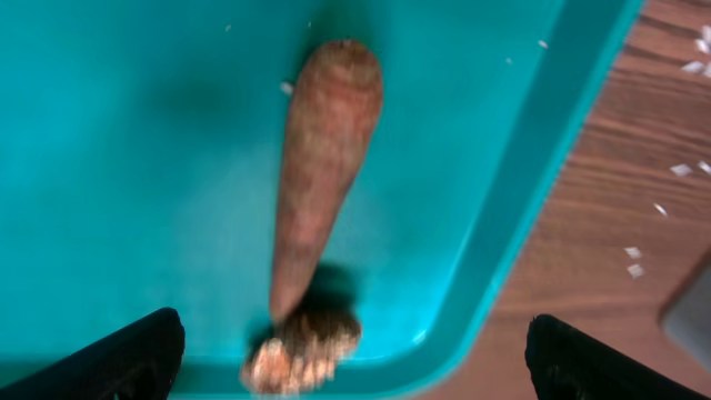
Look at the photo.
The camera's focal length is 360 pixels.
(1) To end up at the teal tray at column 144, row 103, should the carrot be nudged left or right?
Solution: Left.
(2) In the camera view, which horizontal direction from the gripper is the brown lumpy food scrap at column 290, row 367 in?
Solution: Left.
(3) Is the carrot supposed to come closer to the camera or go farther from the camera to get to the brown lumpy food scrap?
Solution: Farther.
(4) Which direction on screen, down or up, brings the brown lumpy food scrap to the teal tray at column 144, row 103?
Solution: Up.
